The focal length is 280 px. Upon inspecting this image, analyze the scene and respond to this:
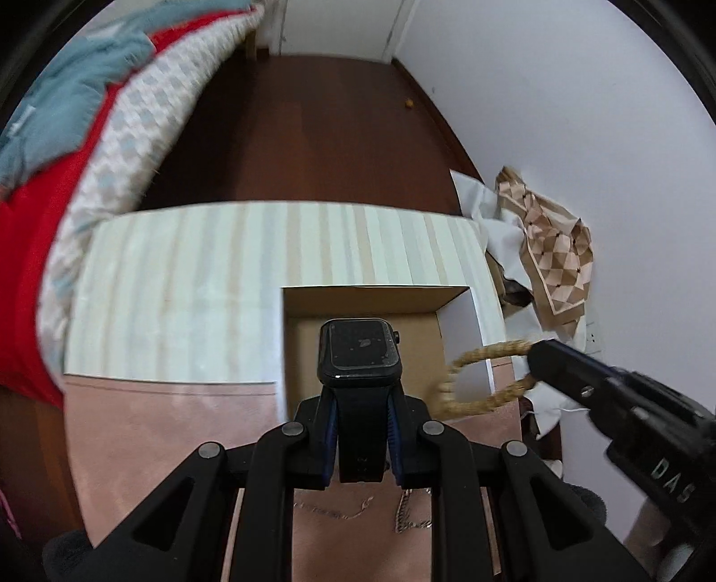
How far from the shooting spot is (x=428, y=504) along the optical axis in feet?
0.752

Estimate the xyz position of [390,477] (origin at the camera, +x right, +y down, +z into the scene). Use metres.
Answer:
(0.030, 0.173, 0.233)

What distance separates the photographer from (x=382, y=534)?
0.207 m

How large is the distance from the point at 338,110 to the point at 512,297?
1.164 metres

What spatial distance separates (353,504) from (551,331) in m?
0.706

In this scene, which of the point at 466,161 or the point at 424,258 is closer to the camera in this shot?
the point at 424,258

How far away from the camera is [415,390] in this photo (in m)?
0.270

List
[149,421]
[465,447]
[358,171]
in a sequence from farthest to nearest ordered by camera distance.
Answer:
[358,171] > [149,421] > [465,447]

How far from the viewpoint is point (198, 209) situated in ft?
0.933

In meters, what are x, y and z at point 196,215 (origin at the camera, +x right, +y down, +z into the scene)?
(-0.200, -0.108, 0.281)

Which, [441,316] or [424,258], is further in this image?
[424,258]

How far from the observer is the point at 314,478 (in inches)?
2.59

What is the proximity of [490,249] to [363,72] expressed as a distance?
1.609 metres

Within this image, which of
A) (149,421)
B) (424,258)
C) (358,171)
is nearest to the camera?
(149,421)

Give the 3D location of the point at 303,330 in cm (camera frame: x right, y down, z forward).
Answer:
(-5.5, 2.6, 26.5)

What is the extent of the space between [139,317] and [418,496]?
352 millimetres

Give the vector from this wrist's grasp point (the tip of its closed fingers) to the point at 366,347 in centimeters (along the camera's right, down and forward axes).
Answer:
(0.3, -1.7, -2.1)

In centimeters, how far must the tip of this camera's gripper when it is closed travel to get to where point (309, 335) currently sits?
14.4

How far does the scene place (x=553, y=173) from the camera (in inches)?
25.78

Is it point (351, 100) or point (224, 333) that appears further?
point (351, 100)

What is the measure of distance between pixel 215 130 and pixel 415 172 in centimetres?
90.8

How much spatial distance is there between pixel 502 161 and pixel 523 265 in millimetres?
486

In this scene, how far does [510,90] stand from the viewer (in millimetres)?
699

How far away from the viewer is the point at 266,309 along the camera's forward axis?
26.6 cm

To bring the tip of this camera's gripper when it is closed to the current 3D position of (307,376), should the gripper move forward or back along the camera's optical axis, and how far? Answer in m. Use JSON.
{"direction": "forward", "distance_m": 0.121}

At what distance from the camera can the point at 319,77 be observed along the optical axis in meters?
1.238

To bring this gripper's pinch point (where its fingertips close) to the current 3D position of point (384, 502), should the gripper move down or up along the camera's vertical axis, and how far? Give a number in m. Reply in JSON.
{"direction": "down", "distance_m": 0.163}
